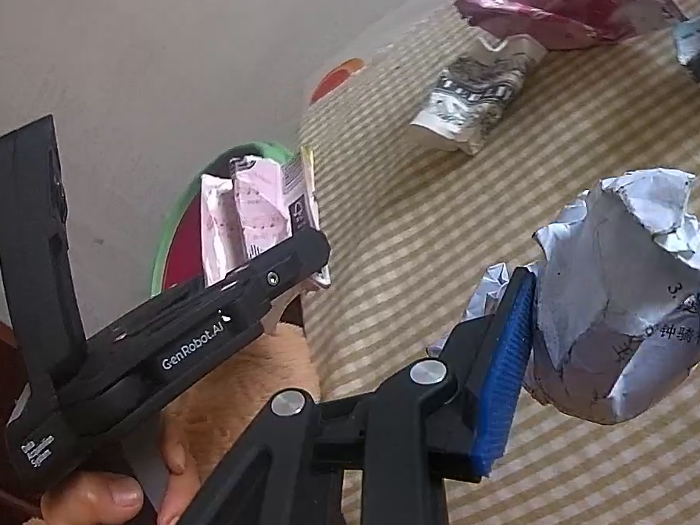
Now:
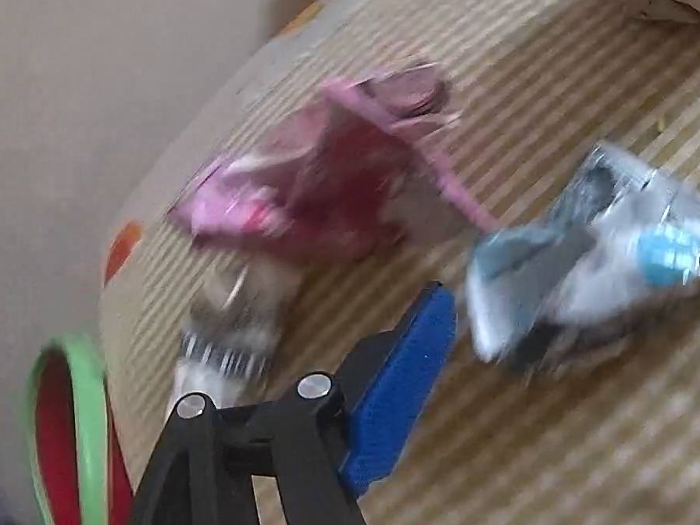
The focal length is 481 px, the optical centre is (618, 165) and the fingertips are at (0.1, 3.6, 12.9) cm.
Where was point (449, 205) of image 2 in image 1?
[664, 4]
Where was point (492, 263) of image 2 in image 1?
[687, 29]
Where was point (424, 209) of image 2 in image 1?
[644, 11]
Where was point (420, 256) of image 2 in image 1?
[633, 45]
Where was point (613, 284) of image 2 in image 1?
out of view
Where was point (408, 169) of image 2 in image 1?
out of view
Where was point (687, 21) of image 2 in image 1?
out of view
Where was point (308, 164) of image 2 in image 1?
out of view
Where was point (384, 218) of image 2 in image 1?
[614, 19]
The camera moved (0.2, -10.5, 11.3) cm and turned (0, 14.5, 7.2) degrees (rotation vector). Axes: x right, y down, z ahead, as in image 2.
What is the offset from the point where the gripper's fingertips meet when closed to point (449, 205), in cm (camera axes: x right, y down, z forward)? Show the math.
In image 1: (664, 4)
Lens distortion: small
Without the rotation = (664, 4) rotated by (0, -14.5, -7.2) degrees = (521, 5)
Shift in y = 5 - 205 = -200 px
Pixels from centre = 5 - 165 = -160 px
Depth = (focal length · move down - pixels from centre · move ahead) / shift = (481 · (-10.5) - (-160) · 11.3) / (-200) = (-5050.5 - (-1808)) / (-200) = -3242.5 / (-200) = 16.2 cm
Right of the camera ≈ -6.0 cm
Down from the camera ≈ 1.4 cm
From the fingertips = (right, down, depth) - fingertips = (-6.0, 1.4, 16.2) - (0.1, 3.6, 12.9) = (-6.1, -2.2, 3.3) cm
Between the fingers? no
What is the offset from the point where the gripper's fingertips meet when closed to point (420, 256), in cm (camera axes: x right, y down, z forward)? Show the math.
In image 1: (633, 45)
Lens distortion: noticeable, but triangulation still works here
Without the rotation = (633, 45) rotated by (0, -14.5, -7.2) degrees = (494, 48)
Shift in y = 48 - 256 = -208 px
Pixels from centre = 48 - 165 = -117 px
Depth = (focal length · move down - pixels from centre · move ahead) / shift = (481 · (-10.5) - (-117) · 11.3) / (-208) = (-5050.5 - (-1322.1)) / (-208) = -3728.4 / (-208) = 17.9 cm
Right of the camera ≈ -7.9 cm
Down from the camera ≈ 3.6 cm
From the fingertips = (right, down, depth) - fingertips = (-7.9, 3.6, 17.9) - (0.1, 3.6, 12.9) = (-8.0, 0.0, 5.0) cm
Between the fingers? no
